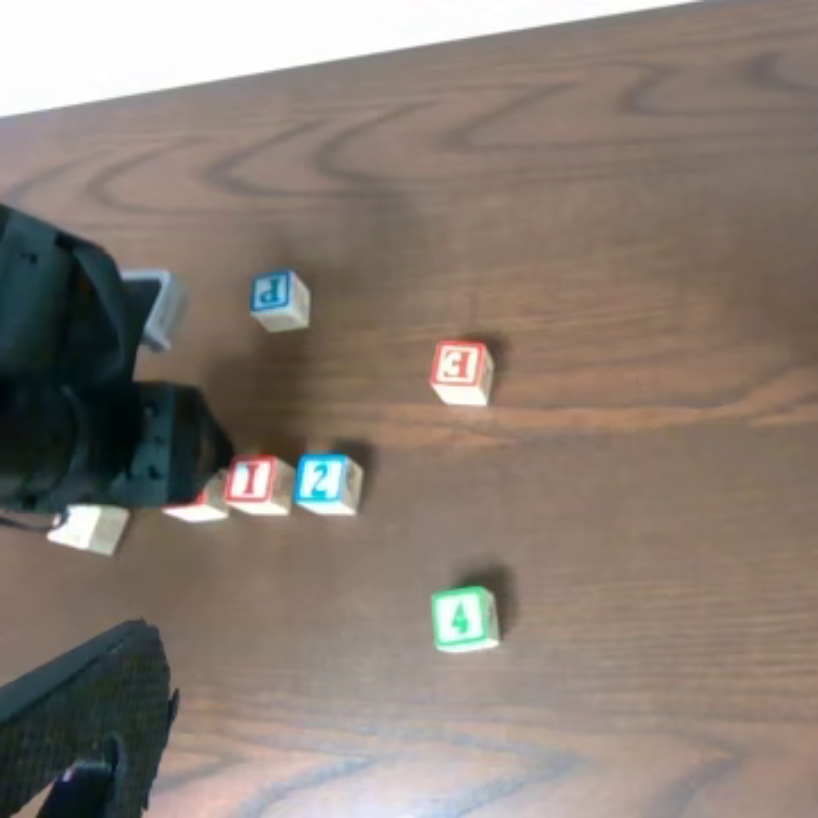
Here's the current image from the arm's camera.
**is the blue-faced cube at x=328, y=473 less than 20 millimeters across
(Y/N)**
N

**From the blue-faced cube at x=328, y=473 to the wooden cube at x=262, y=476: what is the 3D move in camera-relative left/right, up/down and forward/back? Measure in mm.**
left 43, then down 2, then forward 8

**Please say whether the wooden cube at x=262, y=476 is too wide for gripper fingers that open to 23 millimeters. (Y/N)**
Y

